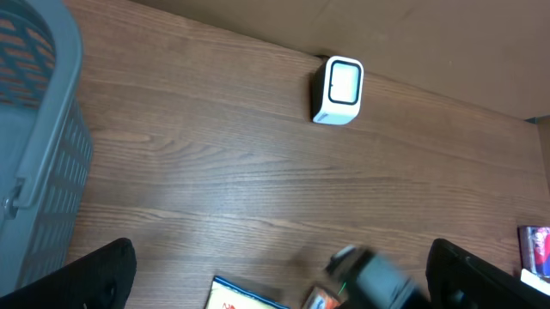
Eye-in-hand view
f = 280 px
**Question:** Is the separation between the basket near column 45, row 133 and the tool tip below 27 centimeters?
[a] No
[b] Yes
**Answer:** b

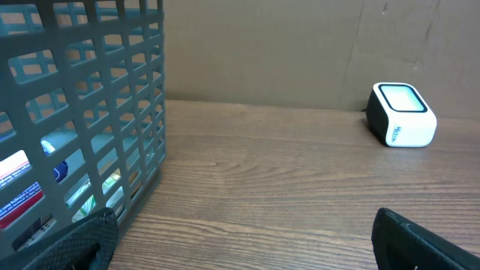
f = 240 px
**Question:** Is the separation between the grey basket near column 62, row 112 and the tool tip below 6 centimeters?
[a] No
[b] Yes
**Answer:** a

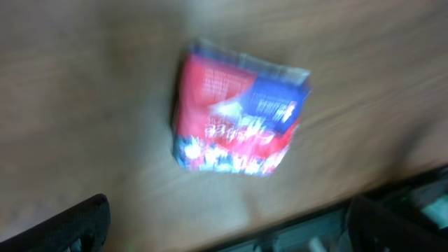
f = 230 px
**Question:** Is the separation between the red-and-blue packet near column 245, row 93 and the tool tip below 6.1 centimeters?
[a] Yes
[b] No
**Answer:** b

